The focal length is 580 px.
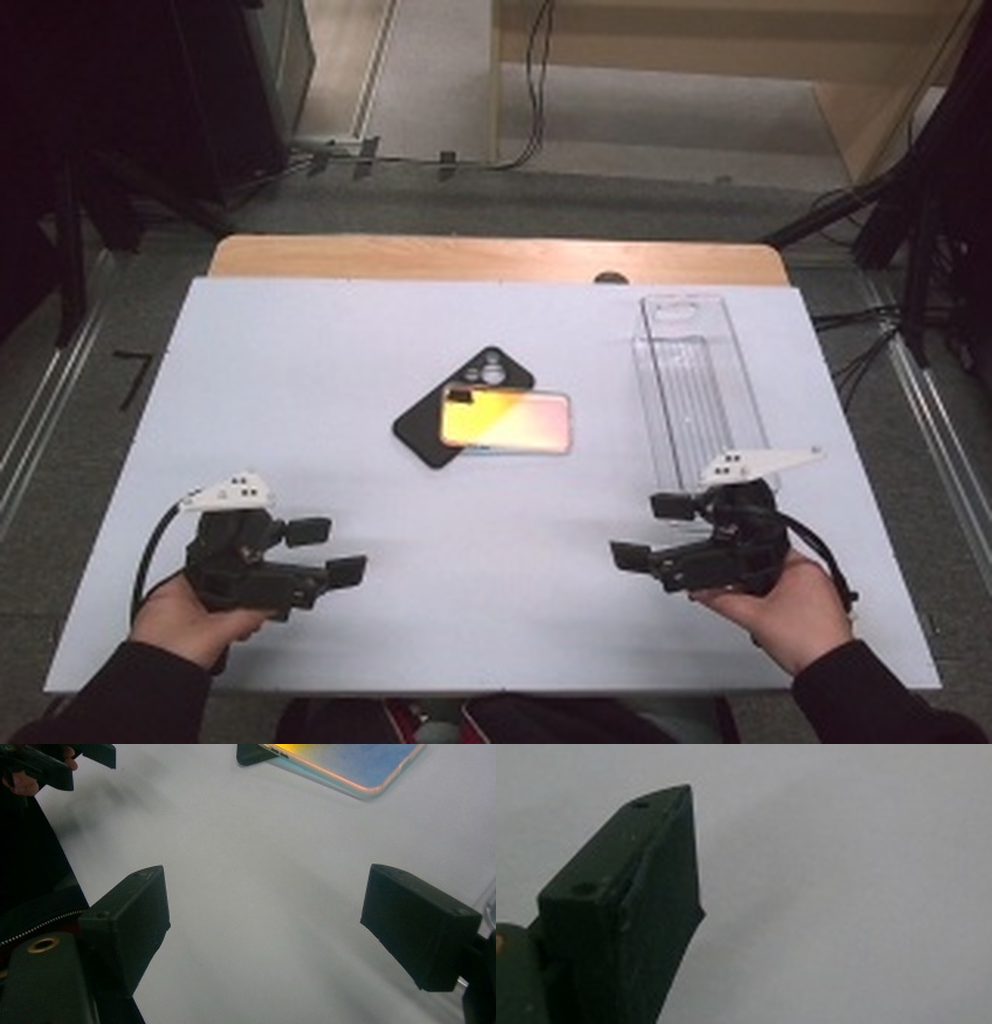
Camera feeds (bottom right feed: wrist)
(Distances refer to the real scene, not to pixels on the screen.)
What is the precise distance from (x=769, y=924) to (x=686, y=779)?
4.8 cm

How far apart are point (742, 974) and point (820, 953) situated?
0.075 feet

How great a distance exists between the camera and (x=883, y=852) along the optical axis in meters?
0.181

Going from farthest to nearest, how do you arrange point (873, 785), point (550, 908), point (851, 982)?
1. point (873, 785)
2. point (851, 982)
3. point (550, 908)

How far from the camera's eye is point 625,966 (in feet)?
0.238

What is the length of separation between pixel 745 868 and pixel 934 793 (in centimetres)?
7.9

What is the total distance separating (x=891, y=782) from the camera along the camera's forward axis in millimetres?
193

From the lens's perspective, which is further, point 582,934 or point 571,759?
point 571,759

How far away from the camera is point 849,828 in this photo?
0.180 m

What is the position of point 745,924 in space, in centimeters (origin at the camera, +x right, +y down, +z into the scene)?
(0.1, 1.0, 15.8)

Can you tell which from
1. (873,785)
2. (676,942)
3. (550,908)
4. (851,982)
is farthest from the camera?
(873,785)

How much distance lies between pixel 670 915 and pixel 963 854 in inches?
5.21

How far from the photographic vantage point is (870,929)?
0.553 ft

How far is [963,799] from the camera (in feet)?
0.657

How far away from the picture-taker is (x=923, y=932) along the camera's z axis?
6.83 inches

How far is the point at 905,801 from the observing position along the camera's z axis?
191mm

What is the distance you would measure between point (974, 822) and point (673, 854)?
0.143m

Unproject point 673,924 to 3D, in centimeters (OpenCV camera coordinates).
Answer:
(-1.0, 0.6, 9.1)

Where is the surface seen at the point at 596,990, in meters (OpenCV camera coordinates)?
(-0.017, 0.012, 0.073)

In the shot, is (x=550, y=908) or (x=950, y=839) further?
(x=950, y=839)

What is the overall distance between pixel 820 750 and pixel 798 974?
0.076 metres

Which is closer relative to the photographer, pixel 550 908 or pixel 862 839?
pixel 550 908

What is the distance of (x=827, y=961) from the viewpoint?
0.528 ft
